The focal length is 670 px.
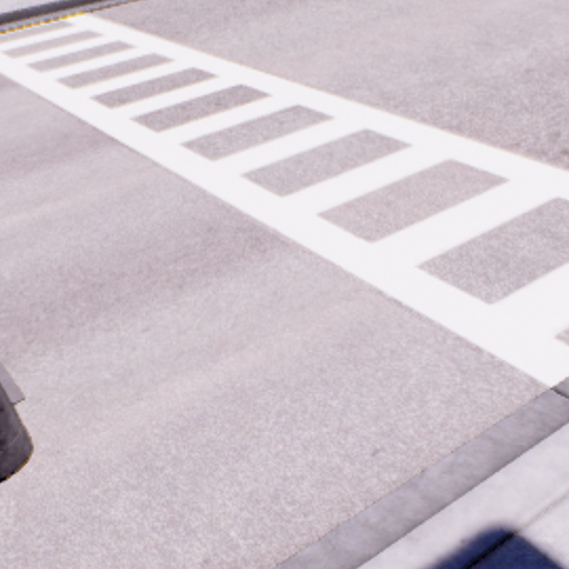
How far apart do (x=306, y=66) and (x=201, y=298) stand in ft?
21.4

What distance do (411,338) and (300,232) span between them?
6.53 ft

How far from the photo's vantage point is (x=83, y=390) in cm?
488

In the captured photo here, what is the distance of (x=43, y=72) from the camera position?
1251 centimetres

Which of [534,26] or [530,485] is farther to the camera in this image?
[534,26]

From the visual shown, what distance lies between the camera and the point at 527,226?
6405 millimetres

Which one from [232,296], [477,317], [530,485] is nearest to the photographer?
[530,485]

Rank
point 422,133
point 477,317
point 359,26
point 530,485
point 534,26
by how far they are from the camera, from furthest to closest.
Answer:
1. point 359,26
2. point 534,26
3. point 422,133
4. point 477,317
5. point 530,485

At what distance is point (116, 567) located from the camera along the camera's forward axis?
349 centimetres

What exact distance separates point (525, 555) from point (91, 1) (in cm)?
1645

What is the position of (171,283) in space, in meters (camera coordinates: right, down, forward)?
(-1.00, 0.04, 6.10)

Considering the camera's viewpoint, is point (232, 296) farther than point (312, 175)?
No

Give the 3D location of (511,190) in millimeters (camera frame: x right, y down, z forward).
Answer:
(2246, -853, 7060)

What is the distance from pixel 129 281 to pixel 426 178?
333cm

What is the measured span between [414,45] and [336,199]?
5.55 metres

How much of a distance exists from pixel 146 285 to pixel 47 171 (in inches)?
130

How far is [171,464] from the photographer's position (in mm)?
4150

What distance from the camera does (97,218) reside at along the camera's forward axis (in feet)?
24.2

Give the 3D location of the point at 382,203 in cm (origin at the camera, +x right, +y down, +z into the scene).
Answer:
(98, -74, 708)

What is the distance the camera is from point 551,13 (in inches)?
497

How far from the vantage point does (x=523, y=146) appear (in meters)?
7.97

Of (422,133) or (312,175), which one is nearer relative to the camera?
(312,175)

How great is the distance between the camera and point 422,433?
4.21 m
